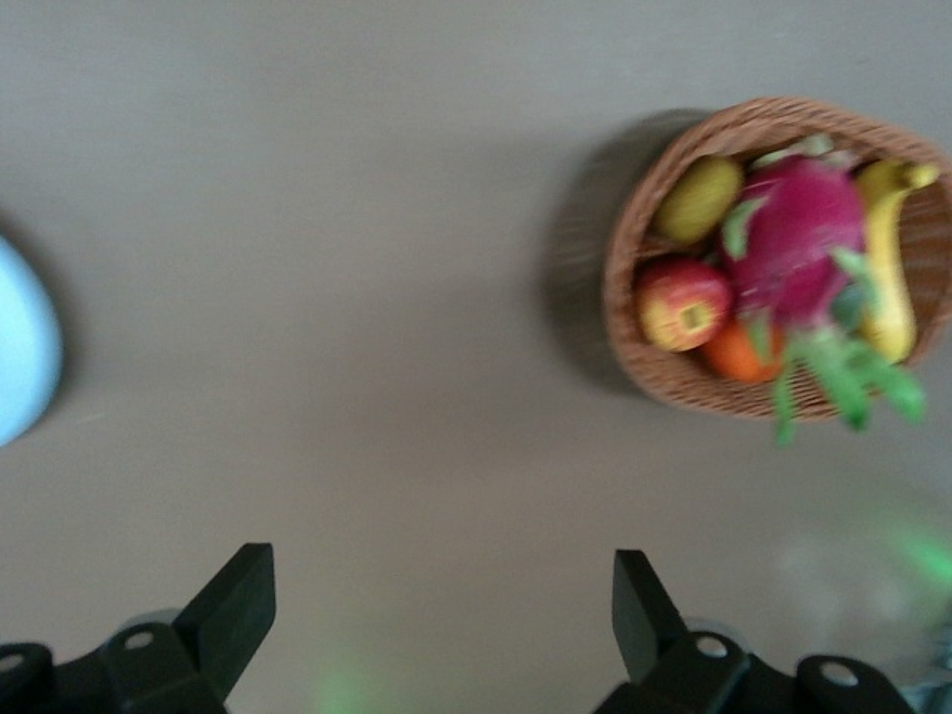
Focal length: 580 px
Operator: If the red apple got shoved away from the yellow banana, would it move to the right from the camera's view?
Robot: no
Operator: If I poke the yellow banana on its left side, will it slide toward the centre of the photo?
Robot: no
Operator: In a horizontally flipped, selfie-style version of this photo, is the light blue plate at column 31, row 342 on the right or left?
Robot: right
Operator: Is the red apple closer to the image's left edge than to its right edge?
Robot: no
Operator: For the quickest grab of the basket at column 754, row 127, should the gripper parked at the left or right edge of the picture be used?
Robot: right
